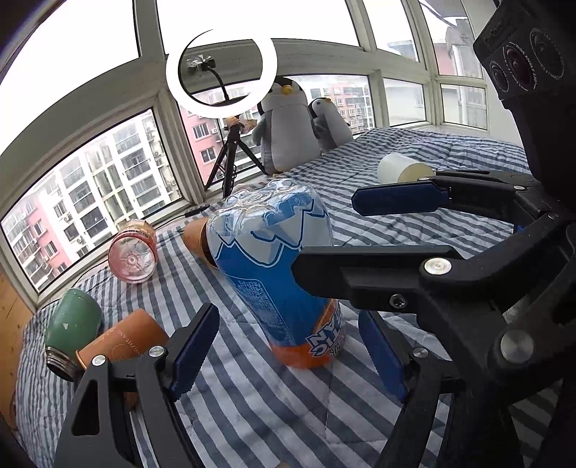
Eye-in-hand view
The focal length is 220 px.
Report the depth value at the blue polar-bear label @ (269, 259). Tell me briefly. Roughly 3.7 inches.
How far off is the spot at pixel (269, 199) from whoever took this picture? Tell me briefly. About 4.2 inches from the camera.
From this vantage point, how far off is the spot at pixel (241, 92)? Tell me briefly. Somewhere near 20.8 inches.
How much distance lies between the spot at pixel (214, 409) and the blue polar-bear label @ (269, 259), point to point? Tell me briefly. The distance is about 5.4 inches.
Camera-to-spot at pixel (382, 92) range? Tell me briefly. I'd estimate 31.8 inches.
What depth does the camera see the spot at pixel (194, 411) at? Tell me briefly. Approximately 5.1 inches.
